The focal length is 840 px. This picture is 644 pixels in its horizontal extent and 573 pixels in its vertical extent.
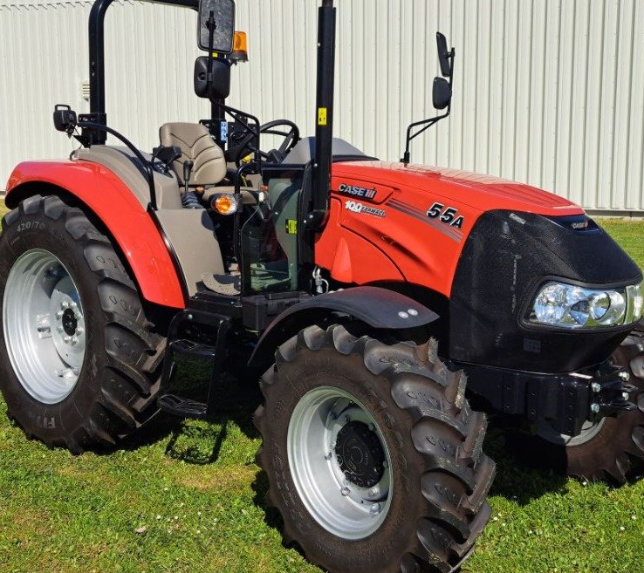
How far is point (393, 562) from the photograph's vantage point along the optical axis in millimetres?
2905

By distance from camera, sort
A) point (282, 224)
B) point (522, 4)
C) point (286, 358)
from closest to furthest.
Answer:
point (286, 358) → point (282, 224) → point (522, 4)

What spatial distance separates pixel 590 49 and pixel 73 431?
10605 millimetres

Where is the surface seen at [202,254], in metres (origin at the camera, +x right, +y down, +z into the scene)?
(-0.59, -0.16, 4.15)

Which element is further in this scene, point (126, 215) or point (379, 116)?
point (379, 116)

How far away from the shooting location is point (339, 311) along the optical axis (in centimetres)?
314

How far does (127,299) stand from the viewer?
156 inches

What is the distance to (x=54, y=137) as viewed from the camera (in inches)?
637

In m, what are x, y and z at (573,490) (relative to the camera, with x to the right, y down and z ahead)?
(1.17, 0.95, 3.88)

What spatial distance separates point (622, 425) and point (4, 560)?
8.70ft

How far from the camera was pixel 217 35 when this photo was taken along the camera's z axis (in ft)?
12.2

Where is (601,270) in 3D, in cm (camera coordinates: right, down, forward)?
(104, -6, 310)

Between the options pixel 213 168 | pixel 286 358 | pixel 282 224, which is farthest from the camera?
pixel 213 168

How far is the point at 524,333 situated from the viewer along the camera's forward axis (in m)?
3.06

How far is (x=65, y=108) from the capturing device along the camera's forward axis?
15.4ft

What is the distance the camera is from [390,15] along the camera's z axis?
43.6 feet

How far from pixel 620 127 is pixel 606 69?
89 centimetres

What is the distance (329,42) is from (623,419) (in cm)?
208

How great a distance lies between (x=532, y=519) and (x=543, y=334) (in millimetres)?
1019

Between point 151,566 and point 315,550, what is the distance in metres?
0.64

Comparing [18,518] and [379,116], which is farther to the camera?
[379,116]

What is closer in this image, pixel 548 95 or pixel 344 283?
pixel 344 283

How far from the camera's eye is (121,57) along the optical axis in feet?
49.9
